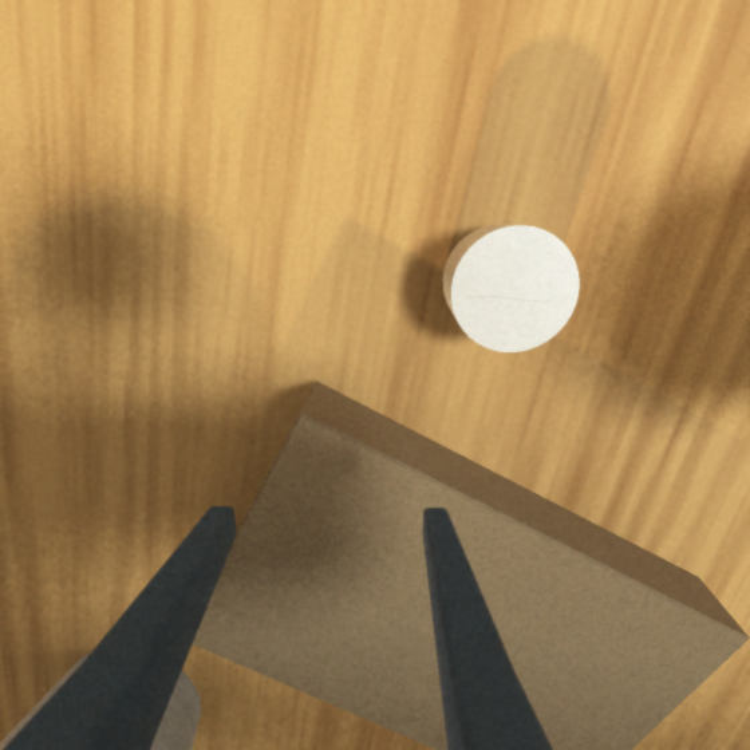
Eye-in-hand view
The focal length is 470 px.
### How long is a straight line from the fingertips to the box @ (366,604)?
The box @ (366,604) is 62 mm away.

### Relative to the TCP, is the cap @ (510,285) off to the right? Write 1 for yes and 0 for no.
1

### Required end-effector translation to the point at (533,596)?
Should be 55 mm to the right, 48 mm down and 30 mm forward.

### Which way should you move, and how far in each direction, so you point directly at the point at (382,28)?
The offset is 10 mm to the right and 101 mm up.

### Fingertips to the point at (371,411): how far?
It measures 57 mm.

